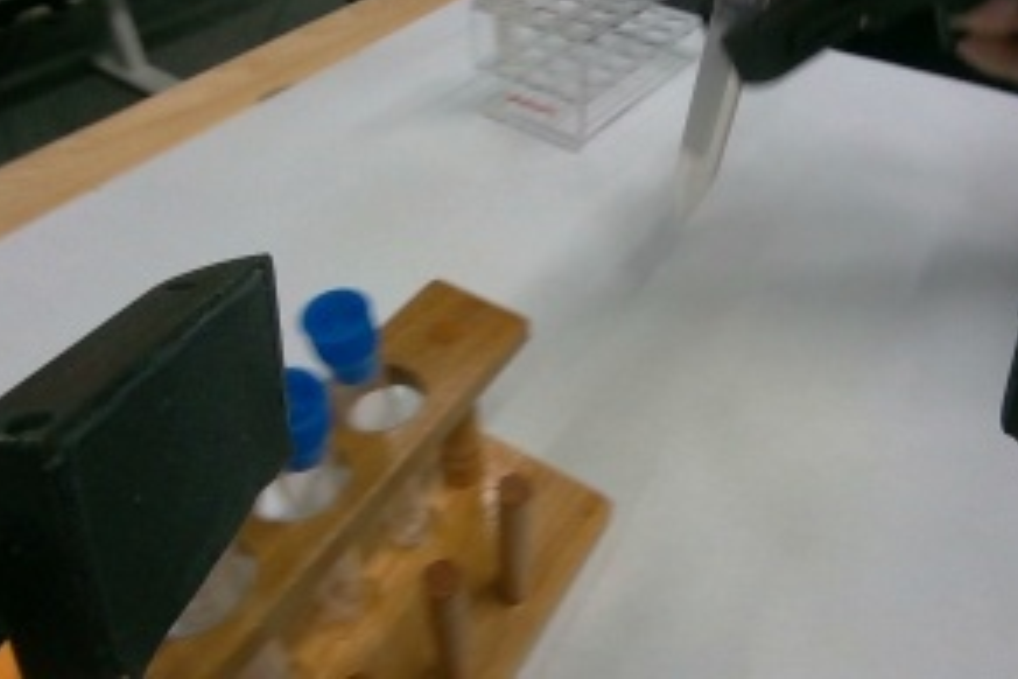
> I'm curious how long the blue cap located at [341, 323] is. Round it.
2 cm.
